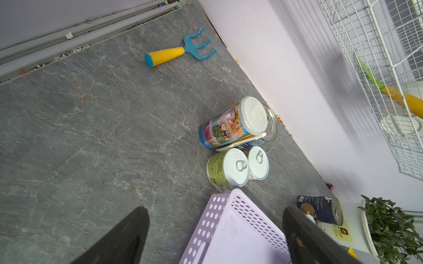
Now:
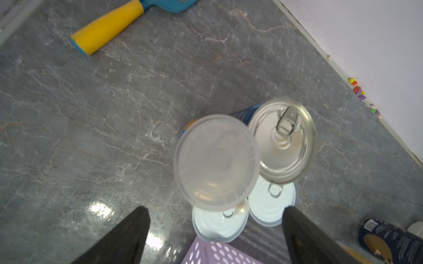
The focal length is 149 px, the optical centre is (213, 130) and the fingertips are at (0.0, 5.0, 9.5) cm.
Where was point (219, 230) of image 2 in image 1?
[236, 178]
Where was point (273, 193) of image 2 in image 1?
[258, 160]
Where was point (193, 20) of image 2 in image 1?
[206, 66]
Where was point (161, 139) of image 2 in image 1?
[189, 127]
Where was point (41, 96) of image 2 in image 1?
[114, 83]
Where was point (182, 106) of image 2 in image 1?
[201, 110]
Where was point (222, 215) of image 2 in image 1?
[236, 169]
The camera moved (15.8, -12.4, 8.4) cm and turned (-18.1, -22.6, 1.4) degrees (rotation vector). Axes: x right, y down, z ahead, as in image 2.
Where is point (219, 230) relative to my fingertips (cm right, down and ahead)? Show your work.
In image 1: (236, 178)
Lens distortion: small
With the camera's turn undone = (236, 178) rotated by (18.1, 22.6, -1.4) degrees = (302, 131)
Disparity in y = 131 - 230 = -99 px
Pixels from centre = 131 - 130 = 1 px
Depth = (focal length × move down - pixels from centre × move ahead) / disparity = (149 × (-12.4) - 1 × 8.4) / (-99) = (-1847.6 - 8.4) / (-99) = -1856 / (-99) = 18.7 cm
Right of the camera ≈ 0.7 cm
Down from the camera ≈ 11.8 cm
Offset = (right, down, depth) - fingertips = (0.7, 11.8, 18.7) - (0.0, 5.0, 9.5) = (0.7, 6.8, 9.2) cm
Between the fingers? no
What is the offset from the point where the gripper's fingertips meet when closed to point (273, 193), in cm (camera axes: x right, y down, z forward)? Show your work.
In image 1: (258, 160)
Lens distortion: small
With the camera's turn undone = (258, 160) rotated by (18.1, 22.6, -1.4) degrees = (335, 111)
Disparity in y = 111 - 193 = -82 px
Pixels from centre = 111 - 130 = -19 px
Depth = (focal length × move down - pixels from centre × move ahead) / disparity = (149 × (-12.4) - (-19) × 8.4) / (-82) = (-1847.6 - (-159.6)) / (-82) = -1688 / (-82) = 20.6 cm
Right of the camera ≈ 8.4 cm
Down from the camera ≈ 8.2 cm
Offset = (right, down, depth) - fingertips = (8.4, 8.2, 20.6) - (0.0, 5.0, 9.5) = (8.4, 3.2, 11.1) cm
Between the fingers? no
